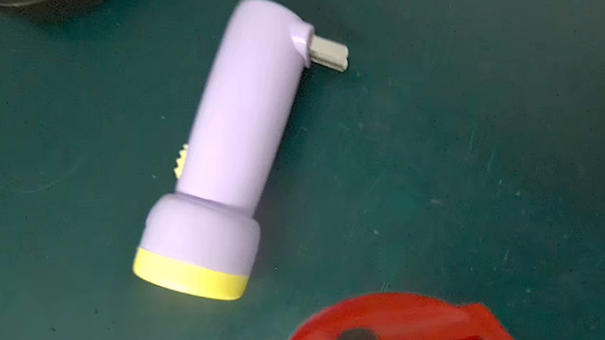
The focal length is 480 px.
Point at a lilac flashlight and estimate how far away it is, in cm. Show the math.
Position in the image: (196, 251)
Opposite edges: (175, 289), (299, 18)
Size in the image = √((299 − 175)² + (289 − 18)²) = 298 px
Real size ≈ 11.7 cm
Distance = focal length × real size ÷ size in the image = 480 × 11.7 ÷ 298 = 18.8 cm
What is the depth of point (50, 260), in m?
0.245
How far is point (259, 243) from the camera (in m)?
0.231
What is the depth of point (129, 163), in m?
0.248
